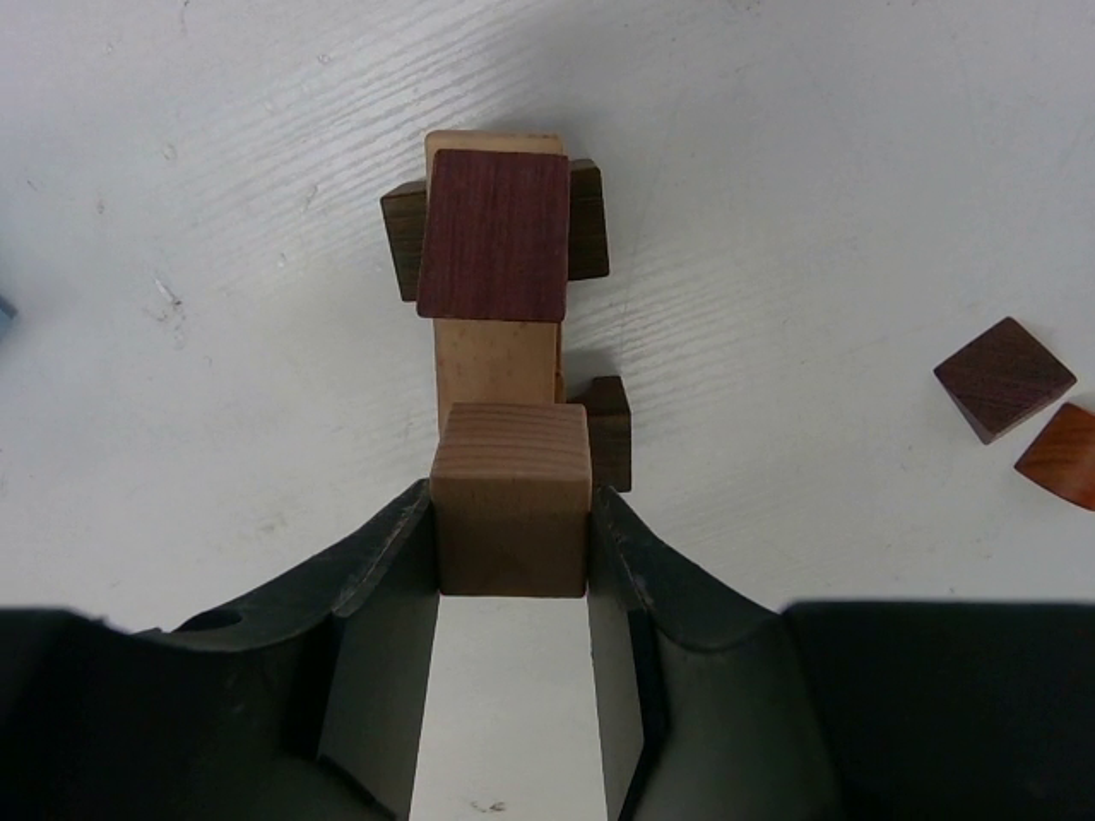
Before the grasp: does the brown cube near (x=510, y=496) fit within a 1.7 centimetres grip aperture? (Y/N)
N.

Distance of the tan bar near (x=493, y=358) relative to the reddish-brown block near (x=498, y=233)? No need to be exact. Spell it out.
Four centimetres.

Width of the reddish-brown block near (x=498, y=233) please. No need to be exact. Spell it out.
Three centimetres.

